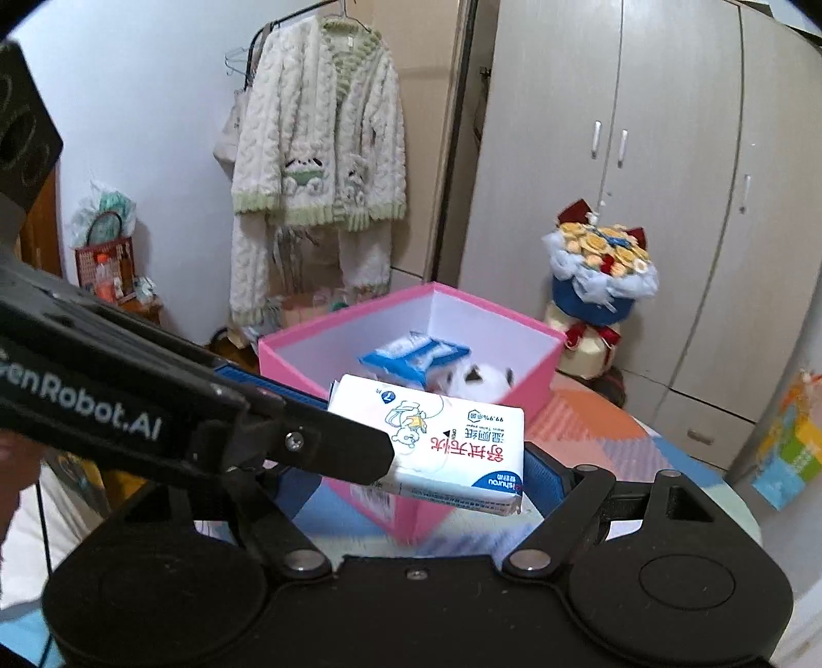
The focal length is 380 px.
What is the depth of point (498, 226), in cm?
102.1
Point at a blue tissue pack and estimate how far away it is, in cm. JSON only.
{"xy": [411, 357], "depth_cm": 40.6}
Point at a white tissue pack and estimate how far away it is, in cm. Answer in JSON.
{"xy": [442, 442], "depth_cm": 12.9}
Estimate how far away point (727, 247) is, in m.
0.712
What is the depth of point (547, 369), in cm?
41.6
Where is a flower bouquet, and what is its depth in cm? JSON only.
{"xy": [599, 278], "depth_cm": 68.5}
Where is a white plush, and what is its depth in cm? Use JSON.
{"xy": [478, 381], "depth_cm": 40.1}
